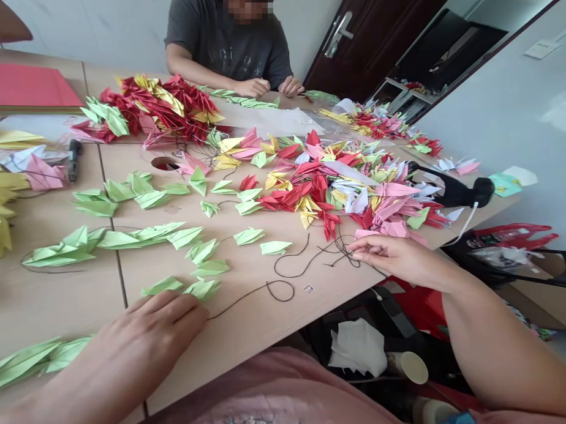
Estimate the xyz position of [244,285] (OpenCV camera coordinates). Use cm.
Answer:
(-5.4, 13.4, 26.3)

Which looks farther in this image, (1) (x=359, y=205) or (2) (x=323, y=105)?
(2) (x=323, y=105)

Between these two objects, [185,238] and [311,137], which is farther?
[311,137]

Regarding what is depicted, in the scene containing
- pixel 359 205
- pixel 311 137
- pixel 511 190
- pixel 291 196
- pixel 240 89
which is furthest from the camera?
pixel 511 190

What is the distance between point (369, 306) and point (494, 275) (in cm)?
87.1

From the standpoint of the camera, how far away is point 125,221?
0.27 metres

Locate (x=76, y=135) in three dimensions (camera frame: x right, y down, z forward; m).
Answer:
(-0.383, -0.188, 0.328)

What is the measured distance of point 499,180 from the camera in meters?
0.89

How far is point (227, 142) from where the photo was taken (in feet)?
1.42

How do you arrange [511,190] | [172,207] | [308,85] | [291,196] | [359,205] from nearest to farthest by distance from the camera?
[172,207]
[291,196]
[359,205]
[511,190]
[308,85]

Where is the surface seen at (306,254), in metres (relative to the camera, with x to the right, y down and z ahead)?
(0.039, 0.097, 0.335)

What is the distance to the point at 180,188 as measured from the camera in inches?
12.74

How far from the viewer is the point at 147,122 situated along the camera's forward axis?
39.5 centimetres

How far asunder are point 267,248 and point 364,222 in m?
0.24

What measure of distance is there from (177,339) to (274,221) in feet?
0.81

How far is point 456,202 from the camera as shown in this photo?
0.65 meters

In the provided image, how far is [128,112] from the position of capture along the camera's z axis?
0.38 m

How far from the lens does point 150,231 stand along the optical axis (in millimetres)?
251

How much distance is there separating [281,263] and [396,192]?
328 millimetres

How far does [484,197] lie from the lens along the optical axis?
1.822 feet

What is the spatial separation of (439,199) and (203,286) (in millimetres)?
791

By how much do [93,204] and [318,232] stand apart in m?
0.36
